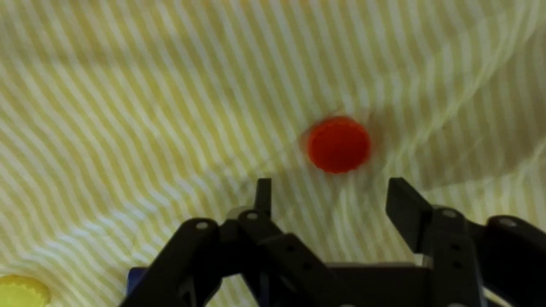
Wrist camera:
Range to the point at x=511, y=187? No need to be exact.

168 mm

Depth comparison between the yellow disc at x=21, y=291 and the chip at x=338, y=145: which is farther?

The yellow disc

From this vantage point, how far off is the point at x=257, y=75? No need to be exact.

151 mm

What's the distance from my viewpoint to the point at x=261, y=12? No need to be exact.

141 mm

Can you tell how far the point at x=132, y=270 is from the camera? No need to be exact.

192 mm

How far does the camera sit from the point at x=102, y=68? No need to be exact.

151 mm

